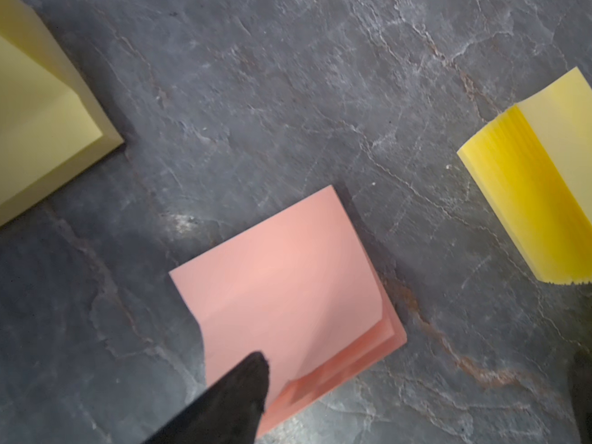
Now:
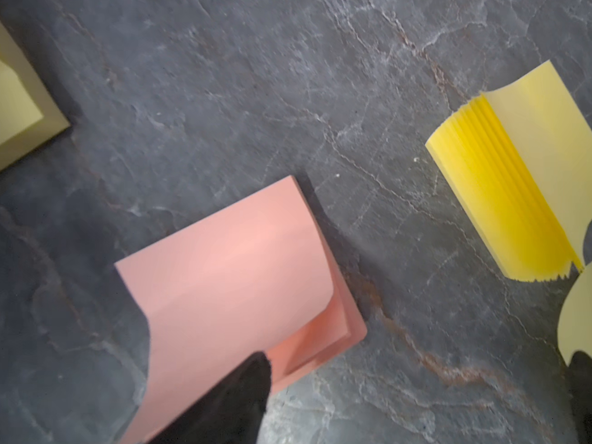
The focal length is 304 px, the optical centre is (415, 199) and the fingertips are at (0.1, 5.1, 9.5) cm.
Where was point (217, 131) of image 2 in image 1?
[259, 144]
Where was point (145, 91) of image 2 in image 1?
[192, 107]
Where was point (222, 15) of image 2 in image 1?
[261, 33]
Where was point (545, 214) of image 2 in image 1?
[577, 217]
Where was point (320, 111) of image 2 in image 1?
[355, 123]
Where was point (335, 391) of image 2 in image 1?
[376, 394]
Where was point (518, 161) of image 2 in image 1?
[550, 166]
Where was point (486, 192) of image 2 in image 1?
[518, 197]
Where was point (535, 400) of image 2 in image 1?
[571, 402]
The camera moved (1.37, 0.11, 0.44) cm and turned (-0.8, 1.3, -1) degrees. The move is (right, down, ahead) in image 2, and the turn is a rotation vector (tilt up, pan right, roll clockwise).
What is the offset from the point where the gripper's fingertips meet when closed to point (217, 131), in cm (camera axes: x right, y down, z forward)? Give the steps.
Match in image 1: (259, 144)
Lens distortion: small
With the camera's turn undone = (259, 144) rotated by (0.8, -1.3, 1) degrees = (251, 136)
Disparity in x = 251 - 217 = 34 px
Pixels from centre = 251 - 415 = -164 px
Depth = (focal length × move right - pixels from centre × move ahead) / disparity = (304 × 1.37 - (-164) × 0.44) / 34 = (416.48 - (-72.16)) / 34 = 488.64 / 34 = 14.4 cm
Right of the camera ≈ -9.4 cm
Down from the camera ≈ -3.0 cm
Offset = (right, down, depth) - fingertips = (-9.4, -3.0, 14.4) - (0.1, 5.1, 9.5) = (-9.5, -8.1, 4.9) cm
Between the fingers? no
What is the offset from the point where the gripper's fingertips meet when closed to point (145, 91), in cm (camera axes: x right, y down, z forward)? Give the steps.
Match in image 1: (192, 107)
Lens distortion: small
With the camera's turn undone = (192, 107) rotated by (0.8, -1.3, 1) degrees = (182, 97)
Disparity in x = 182 - 145 = 37 px
Pixels from centre = 182 - 415 = -233 px
Depth = (focal length × move right - pixels from centre × move ahead) / disparity = (304 × 1.37 - (-233) × 0.44) / 37 = (416.48 - (-102.52)) / 37 = 519 / 37 = 14.0 cm
Right of the camera ≈ -12.5 cm
Down from the camera ≈ -4.6 cm
Offset = (right, down, depth) - fingertips = (-12.5, -4.6, 14.0) - (0.1, 5.1, 9.5) = (-12.6, -9.7, 4.5) cm
Between the fingers? no
